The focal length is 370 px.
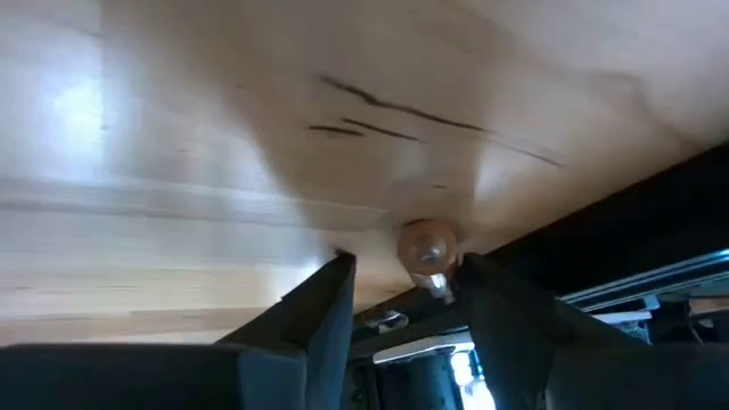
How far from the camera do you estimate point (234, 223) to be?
0.240 ft

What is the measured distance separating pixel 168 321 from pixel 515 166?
0.144m

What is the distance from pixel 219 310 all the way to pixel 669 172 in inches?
5.77

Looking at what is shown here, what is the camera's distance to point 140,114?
0.043 meters

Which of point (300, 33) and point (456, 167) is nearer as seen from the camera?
point (300, 33)

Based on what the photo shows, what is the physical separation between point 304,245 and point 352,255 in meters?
0.017

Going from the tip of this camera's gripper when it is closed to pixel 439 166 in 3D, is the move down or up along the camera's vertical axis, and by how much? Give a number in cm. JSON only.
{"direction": "up", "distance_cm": 2.6}

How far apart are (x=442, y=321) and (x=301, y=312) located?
0.088 m

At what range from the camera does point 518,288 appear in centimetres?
8.0

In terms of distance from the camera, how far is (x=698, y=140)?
0.071 meters

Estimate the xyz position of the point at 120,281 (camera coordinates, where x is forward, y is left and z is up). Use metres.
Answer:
(0.095, 0.065, -0.019)

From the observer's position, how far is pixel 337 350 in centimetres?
8.7

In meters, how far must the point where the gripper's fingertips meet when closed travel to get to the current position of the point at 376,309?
0.070

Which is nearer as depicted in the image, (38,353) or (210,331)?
(38,353)

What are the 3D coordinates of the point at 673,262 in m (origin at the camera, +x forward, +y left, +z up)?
(0.082, -0.068, -0.012)

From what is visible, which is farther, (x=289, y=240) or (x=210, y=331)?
(x=210, y=331)

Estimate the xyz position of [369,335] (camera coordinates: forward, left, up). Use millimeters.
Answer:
(189, 0, -65)

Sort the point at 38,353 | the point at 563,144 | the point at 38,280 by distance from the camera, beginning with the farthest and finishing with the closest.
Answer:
the point at 38,280
the point at 563,144
the point at 38,353

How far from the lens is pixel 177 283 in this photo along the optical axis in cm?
10.3

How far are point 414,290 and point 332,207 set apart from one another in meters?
0.091

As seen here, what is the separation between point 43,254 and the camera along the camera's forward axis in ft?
0.240

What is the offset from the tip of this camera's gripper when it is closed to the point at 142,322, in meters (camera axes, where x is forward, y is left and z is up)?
(0.033, 0.099, -0.026)

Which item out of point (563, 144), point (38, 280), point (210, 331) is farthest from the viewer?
point (210, 331)

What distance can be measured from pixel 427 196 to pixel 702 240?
6.1cm

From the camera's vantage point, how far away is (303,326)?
0.214 feet

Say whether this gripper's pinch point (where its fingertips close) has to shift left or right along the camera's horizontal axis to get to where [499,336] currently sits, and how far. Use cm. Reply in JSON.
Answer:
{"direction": "right", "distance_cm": 1.9}

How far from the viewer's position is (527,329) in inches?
2.77
